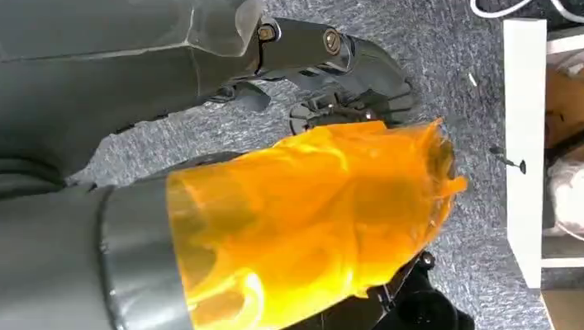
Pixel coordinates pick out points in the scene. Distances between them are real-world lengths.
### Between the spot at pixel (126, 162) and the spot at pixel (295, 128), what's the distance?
16.6 inches

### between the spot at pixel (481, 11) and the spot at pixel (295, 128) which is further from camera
The spot at pixel (295, 128)

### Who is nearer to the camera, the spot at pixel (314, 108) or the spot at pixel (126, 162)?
The spot at pixel (314, 108)

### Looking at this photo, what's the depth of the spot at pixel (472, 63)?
19.9 inches

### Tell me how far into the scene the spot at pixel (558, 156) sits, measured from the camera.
17.5 inches

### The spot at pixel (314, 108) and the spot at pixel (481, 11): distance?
10.7 inches

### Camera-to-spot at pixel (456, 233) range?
24.0 inches

